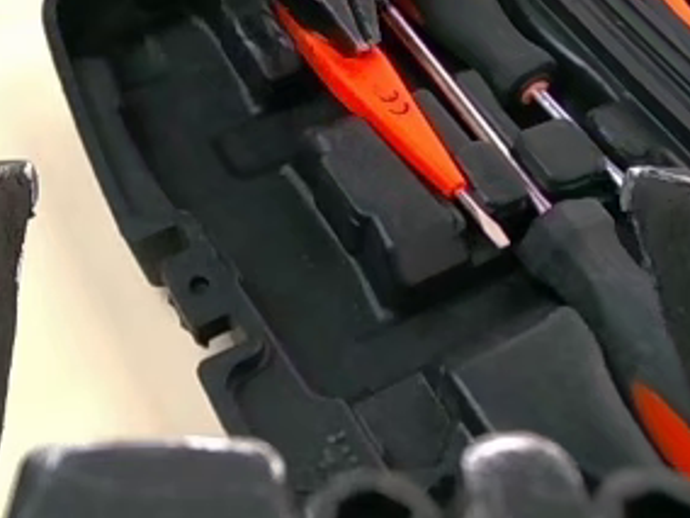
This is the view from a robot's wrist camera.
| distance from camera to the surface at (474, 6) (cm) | 27 |
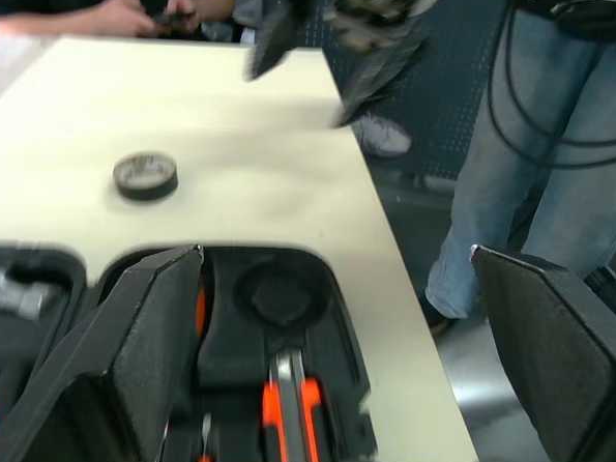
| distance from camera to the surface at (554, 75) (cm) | 66 |
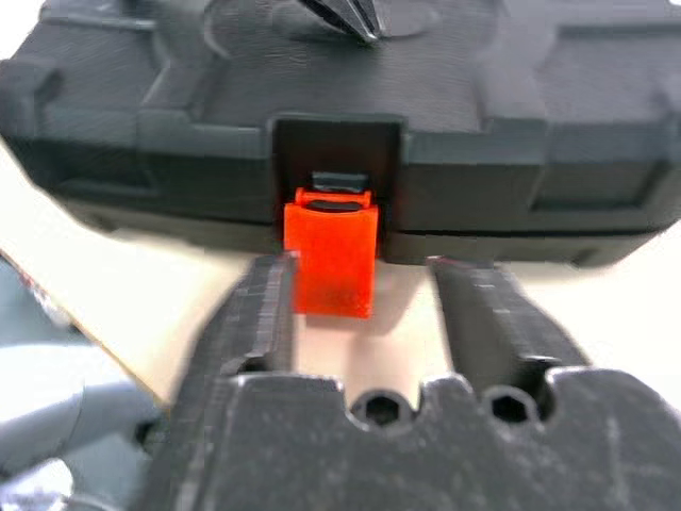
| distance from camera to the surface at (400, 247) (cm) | 14 |
